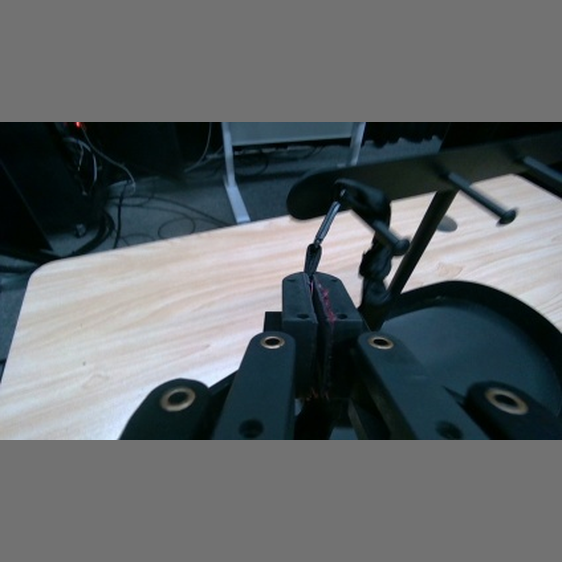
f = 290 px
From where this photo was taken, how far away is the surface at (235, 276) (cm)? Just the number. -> 34.4
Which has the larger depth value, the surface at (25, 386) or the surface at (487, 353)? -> surface at (487, 353)
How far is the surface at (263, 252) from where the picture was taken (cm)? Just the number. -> 37.4
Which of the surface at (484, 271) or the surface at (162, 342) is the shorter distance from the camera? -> surface at (162, 342)
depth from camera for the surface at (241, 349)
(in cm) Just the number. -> 28.2
